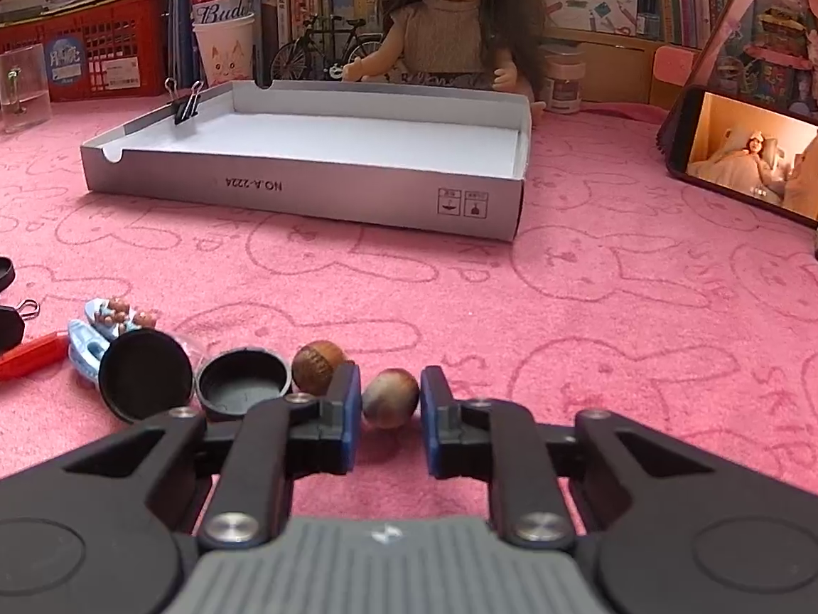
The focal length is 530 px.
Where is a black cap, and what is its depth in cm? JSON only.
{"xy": [244, 383], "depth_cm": 17.8}
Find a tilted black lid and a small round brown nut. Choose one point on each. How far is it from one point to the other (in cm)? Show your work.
Tilted black lid: at (145, 376), depth ≈ 16.5 cm
Small round brown nut: at (390, 397), depth ≈ 14.7 cm
Difference across the image ≈ 8.4 cm
Depth difference = 16.5 − 14.7 = 1.8 cm
Straight-line distance = √(difference across the image² + depth difference²) = √(8.4² + 1.8²) = 8.6 cm
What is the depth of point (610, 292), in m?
0.239
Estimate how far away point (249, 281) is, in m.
0.245
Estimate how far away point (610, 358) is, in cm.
19.7
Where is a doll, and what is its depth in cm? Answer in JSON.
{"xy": [453, 9], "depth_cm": 50.4}
